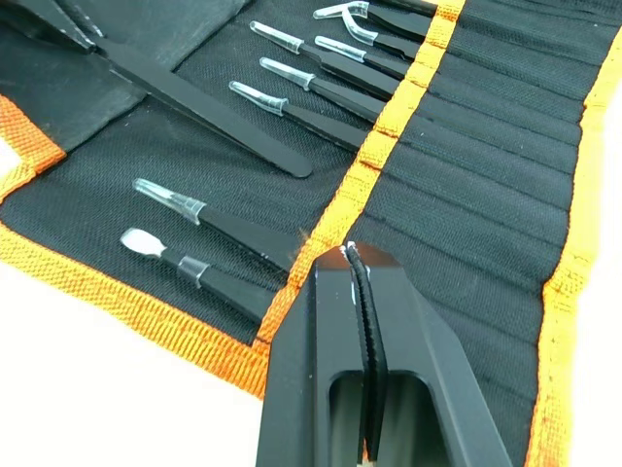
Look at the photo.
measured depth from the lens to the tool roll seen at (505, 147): 14 cm
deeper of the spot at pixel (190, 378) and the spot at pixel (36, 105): the spot at pixel (36, 105)
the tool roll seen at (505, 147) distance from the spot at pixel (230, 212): 10 cm
